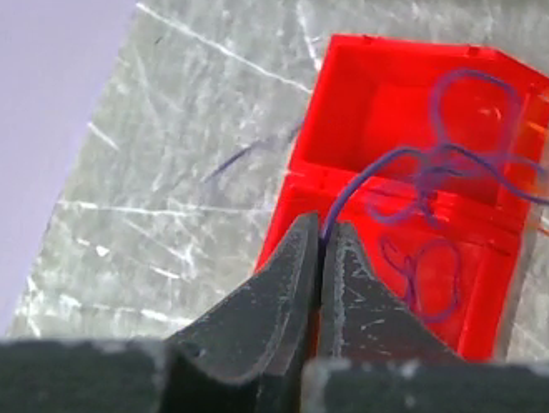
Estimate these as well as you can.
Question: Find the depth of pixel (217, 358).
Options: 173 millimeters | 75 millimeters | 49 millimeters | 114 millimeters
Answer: 75 millimeters

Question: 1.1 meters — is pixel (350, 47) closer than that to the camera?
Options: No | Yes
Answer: Yes

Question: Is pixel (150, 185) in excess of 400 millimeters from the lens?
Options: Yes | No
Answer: Yes

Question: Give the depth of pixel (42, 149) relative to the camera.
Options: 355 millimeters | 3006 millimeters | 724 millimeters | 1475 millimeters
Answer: 724 millimeters

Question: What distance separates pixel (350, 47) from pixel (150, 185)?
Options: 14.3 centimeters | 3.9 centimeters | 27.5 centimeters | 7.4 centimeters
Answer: 27.5 centimeters

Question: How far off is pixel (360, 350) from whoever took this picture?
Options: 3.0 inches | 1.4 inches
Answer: 3.0 inches

